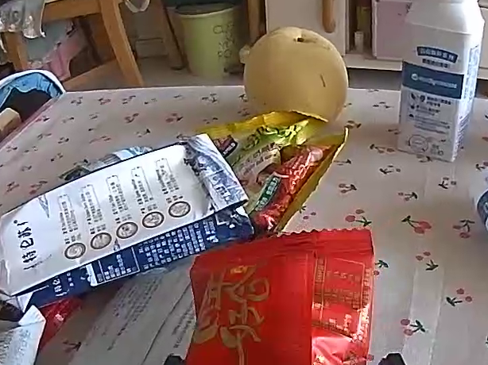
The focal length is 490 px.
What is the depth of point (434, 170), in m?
0.321
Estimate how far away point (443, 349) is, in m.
0.217
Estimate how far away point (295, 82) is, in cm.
33.2
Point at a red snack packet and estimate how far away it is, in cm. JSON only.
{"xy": [286, 347], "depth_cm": 10.8}
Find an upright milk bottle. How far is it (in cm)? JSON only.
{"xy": [436, 61], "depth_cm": 28.6}
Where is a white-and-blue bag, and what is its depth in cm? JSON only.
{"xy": [120, 220], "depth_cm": 23.9}
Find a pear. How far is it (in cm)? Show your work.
Pixel: (294, 74)
Edge pixels: (243, 66), (348, 80)
Size in pixels = sqrt((348 - 243)^2 + (80 - 66)^2) = 106 px
Physical size: about 7.8 cm
Distance from the camera = focal length * physical size / size in pixels = 490 * 7.8 / 106 = 36.1 cm
